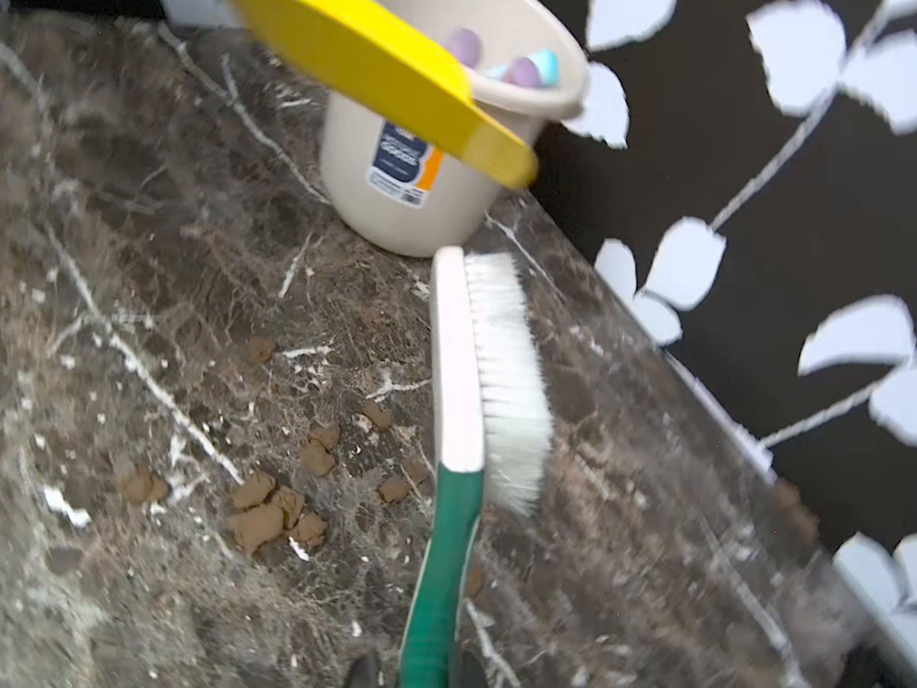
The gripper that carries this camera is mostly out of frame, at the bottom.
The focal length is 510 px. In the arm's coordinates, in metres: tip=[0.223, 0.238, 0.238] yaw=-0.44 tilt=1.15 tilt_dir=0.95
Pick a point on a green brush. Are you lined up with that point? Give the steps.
Green brush: pixel (491, 407)
Going straight down, the gripper lands at: (408, 679)
Error right in the picture ≈ 0.017 m
Error up in the picture ≈ 0.057 m
Picture right, in the arm's axes = (cos(yaw), sin(yaw)) = (cos(-0.44), sin(-0.44)) = (0.905, -0.426)
Picture up, in the arm's axes = (-sin(yaw), cos(yaw)) = (0.426, 0.905)
Move = error right × picture right + error up × picture up = 0.017 × (0.905, -0.426) + 0.057 × (0.426, 0.905) = (0.040, 0.044) m
Goal = tip + move = (0.223, 0.238) + (0.040, 0.044) = (0.263, 0.282) m
Distance to move = √(0.040² + 0.044²) = 0.059 m
Lined up (within 0.02 m)? 0.059 ≥ 0.02, so no
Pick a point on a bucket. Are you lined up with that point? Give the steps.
Bucket: pixel (409, 197)
Going straight down, the gripper lands at: (408, 679)
Error right in the picture ≈ 0.054 m
Error up in the picture ≈ 0.362 m
Picture right, in the arm's axes = (cos(yaw), sin(yaw)) = (cos(-0.44), sin(-0.44)) = (0.905, -0.426)
Picture up, in the arm's axes = (-sin(yaw), cos(yaw)) = (0.426, 0.905)
Move = error right × picture right + error up × picture up = 0.054 × (0.905, -0.426) + 0.362 × (0.426, 0.905) = (0.203, 0.305) m
Goal = tip + move = (0.223, 0.238) + (0.203, 0.305) = (0.426, 0.543) m
Distance to move = √(0.203² + 0.305²) = 0.366 m
Lined up (within 0.02 m)? 0.366 ≥ 0.02, so no
